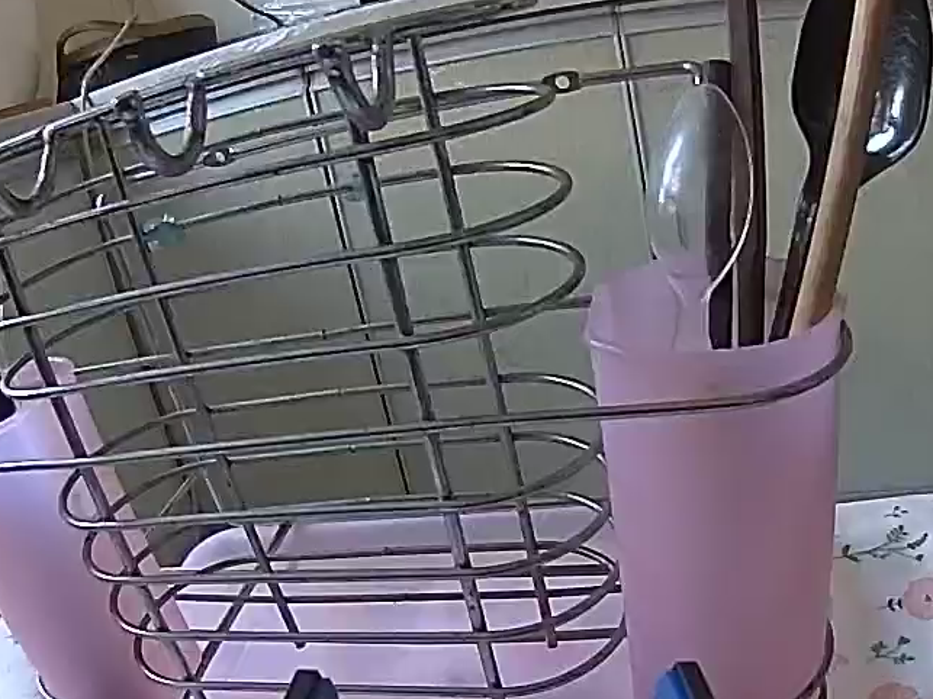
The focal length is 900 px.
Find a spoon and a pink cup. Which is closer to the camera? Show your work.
Spoon: at (909, 60), depth ≈ 15.4 cm
Pink cup: at (723, 498), depth ≈ 18.6 cm
Depths: 15.4 < 18.6
Answer: spoon
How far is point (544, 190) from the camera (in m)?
1.025
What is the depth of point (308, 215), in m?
1.102
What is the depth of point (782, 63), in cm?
89.2
